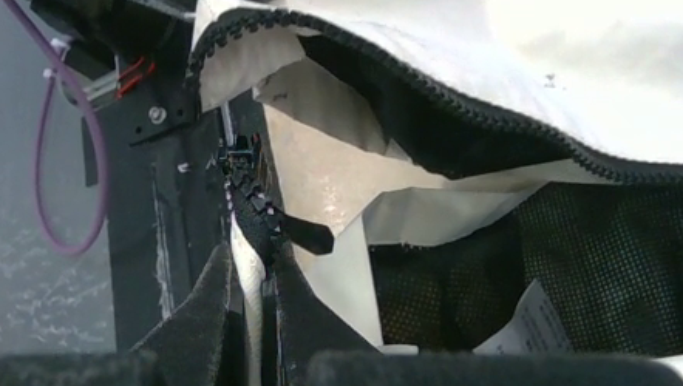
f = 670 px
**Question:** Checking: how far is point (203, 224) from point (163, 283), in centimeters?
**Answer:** 5.2

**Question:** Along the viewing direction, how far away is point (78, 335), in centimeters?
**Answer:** 49.9

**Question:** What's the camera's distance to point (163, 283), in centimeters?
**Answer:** 48.2

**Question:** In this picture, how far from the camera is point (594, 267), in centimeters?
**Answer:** 38.3

